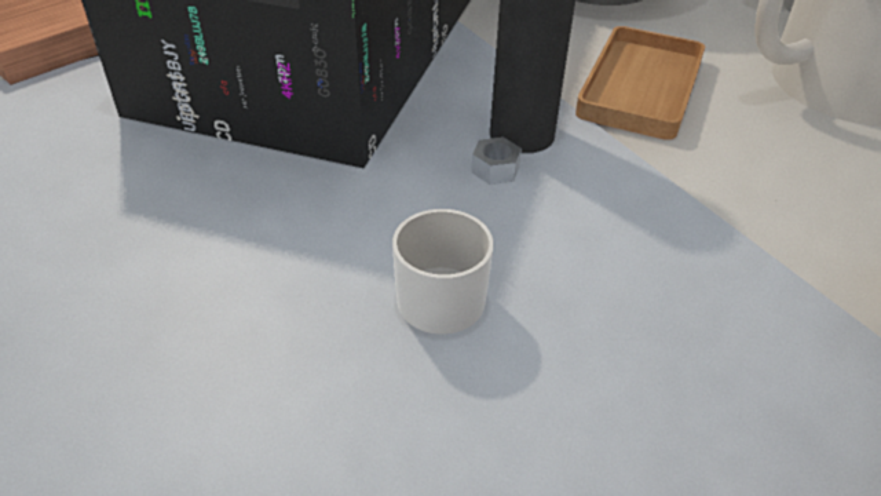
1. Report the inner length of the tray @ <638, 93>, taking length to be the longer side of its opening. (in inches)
Around 3.2 in
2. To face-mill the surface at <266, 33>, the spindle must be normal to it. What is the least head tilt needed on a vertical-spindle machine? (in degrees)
Around 90°
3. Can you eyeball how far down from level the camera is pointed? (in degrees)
Around 43°
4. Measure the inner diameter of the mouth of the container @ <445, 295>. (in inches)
Around 1.2 in
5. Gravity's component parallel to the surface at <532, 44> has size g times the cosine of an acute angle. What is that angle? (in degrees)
Around 0°
